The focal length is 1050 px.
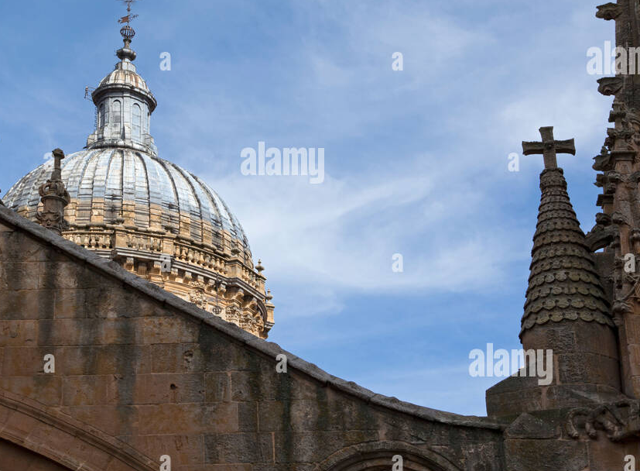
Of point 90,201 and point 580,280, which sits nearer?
point 580,280

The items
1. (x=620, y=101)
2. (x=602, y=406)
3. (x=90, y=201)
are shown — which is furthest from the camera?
(x=90, y=201)

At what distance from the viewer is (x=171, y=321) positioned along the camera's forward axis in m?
10.7

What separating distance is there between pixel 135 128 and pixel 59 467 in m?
66.7

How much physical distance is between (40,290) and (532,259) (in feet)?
18.1

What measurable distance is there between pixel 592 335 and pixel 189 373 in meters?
4.29

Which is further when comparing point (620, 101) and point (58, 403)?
point (620, 101)

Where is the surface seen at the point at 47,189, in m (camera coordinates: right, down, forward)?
(-6.37, -1.07, 24.39)

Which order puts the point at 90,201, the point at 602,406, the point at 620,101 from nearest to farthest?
the point at 602,406 < the point at 620,101 < the point at 90,201

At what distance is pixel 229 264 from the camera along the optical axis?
65.5 metres

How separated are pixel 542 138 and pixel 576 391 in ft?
11.6

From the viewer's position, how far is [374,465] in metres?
10.3

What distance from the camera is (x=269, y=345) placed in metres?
10.7

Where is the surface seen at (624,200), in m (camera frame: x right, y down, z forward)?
(3.57, -0.42, 12.46)

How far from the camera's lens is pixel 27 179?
6778cm

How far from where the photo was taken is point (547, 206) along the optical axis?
12.5 metres

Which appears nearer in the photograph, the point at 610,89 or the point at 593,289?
the point at 593,289

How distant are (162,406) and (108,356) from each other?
757mm

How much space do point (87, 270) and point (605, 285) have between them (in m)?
5.76

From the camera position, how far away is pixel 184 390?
34.6ft

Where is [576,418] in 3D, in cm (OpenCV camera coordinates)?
(247, 177, 1034)

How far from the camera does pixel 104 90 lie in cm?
7753

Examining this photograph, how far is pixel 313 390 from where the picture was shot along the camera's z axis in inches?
413
